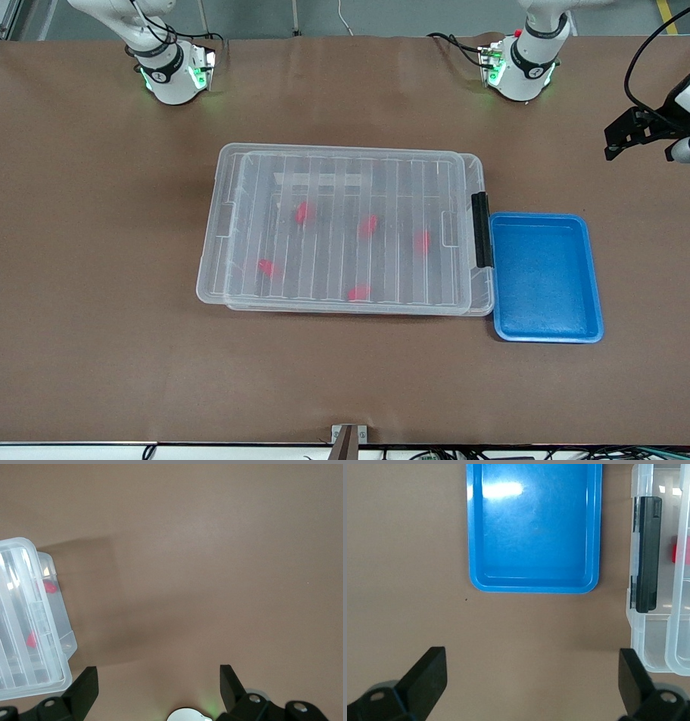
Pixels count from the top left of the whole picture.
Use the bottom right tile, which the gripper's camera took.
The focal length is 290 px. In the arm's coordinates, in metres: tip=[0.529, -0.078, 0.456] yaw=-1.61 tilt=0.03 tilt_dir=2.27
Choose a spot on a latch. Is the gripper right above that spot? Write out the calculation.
Latch: at (646, 555)
Going straight down, the gripper lands at: (551, 560)
Gap right in the image: about 0.147 m
Gap up in the image: about 0.029 m
Image right, in the arm's axes = (cos(yaw), sin(yaw)) = (cos(-1.61), sin(-1.61)) = (-0.039, -0.999)
Image up, in the arm's axes = (-sin(yaw), cos(yaw)) = (0.999, -0.039)
Move = gap right * image right + gap up * image up = 0.147 * (-0.039, -0.999) + 0.029 * (0.999, -0.039) = (0.023, -0.148) m
Goal = tip + move = (0.529, -0.078) + (0.023, -0.148) = (0.552, -0.226) m
Distance to move = sqrt(0.023^2 + (-0.148)^2) = 0.150 m
Lined up (within 0.02 m)? 0.150 >= 0.02, so no
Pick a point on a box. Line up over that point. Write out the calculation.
Box: at (651, 658)
Going straight down, the gripper lands at: (551, 560)
Gap right in the image: about 0.170 m
Gap up in the image: about -0.152 m
Image right, in the arm's axes = (cos(yaw), sin(yaw)) = (cos(-1.61), sin(-1.61)) = (-0.039, -0.999)
Image up, in the arm's axes = (-sin(yaw), cos(yaw)) = (0.999, -0.039)
Move = gap right * image right + gap up * image up = 0.170 * (-0.039, -0.999) + (-0.152) * (0.999, -0.039) = (-0.158, -0.164) m
Goal = tip + move = (0.529, -0.078) + (-0.158, -0.164) = (0.371, -0.242) m
Distance to move = sqrt((-0.158)^2 + (-0.164)^2) = 0.228 m
Lined up before the move (within 0.02 m)? 0.228 >= 0.02, so no
